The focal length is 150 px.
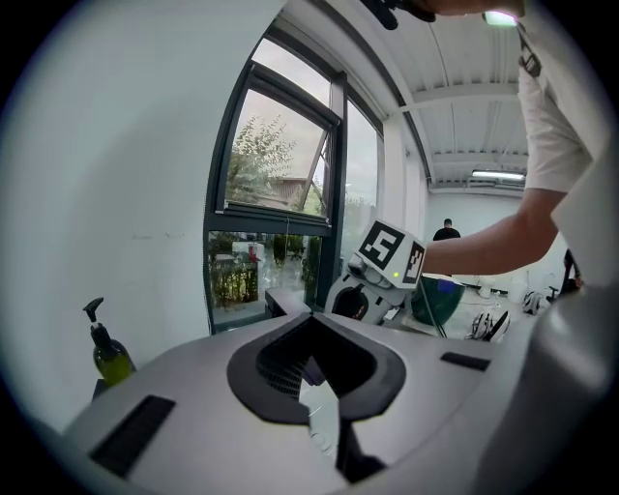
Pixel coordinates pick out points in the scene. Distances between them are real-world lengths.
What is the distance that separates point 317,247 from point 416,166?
2337 millimetres

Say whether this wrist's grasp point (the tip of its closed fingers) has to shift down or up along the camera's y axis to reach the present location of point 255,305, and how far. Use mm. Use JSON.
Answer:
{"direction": "down", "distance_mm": 326}

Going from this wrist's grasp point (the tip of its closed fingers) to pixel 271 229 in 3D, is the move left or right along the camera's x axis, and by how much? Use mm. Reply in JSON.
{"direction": "left", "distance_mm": 194}

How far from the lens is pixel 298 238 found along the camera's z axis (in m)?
0.969

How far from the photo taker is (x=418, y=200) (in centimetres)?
198.1

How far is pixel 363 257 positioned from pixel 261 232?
549 mm

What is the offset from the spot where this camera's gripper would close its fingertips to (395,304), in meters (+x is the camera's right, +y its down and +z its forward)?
(0.103, 0.025, 0.058)

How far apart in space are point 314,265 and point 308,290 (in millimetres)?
207

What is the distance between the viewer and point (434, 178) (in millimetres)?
2809

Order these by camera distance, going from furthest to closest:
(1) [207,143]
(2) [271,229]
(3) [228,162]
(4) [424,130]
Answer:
(4) [424,130] > (2) [271,229] > (3) [228,162] > (1) [207,143]

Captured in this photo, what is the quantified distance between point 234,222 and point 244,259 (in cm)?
26.9

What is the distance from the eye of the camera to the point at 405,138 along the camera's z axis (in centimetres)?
164.9

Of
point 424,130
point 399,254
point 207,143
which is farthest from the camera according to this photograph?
point 424,130

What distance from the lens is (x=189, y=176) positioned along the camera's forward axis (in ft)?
0.802

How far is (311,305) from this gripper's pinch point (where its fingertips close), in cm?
106.2

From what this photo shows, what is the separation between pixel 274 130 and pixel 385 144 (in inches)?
54.20

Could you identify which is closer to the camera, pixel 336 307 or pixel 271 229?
pixel 336 307

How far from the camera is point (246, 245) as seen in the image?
2.469 ft

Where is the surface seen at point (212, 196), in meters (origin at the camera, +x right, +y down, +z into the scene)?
(-0.373, -0.182, 0.482)

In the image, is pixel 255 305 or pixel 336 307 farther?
pixel 255 305

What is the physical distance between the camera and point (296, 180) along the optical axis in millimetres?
841

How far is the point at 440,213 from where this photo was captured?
295.4cm

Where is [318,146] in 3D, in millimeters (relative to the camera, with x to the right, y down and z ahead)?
(59, -694, 918)

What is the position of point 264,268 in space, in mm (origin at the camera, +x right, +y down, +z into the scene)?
(-275, 144, 850)

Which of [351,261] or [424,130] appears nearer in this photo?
[351,261]

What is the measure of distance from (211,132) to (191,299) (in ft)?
1.292

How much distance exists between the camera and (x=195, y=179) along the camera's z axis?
0.840 ft
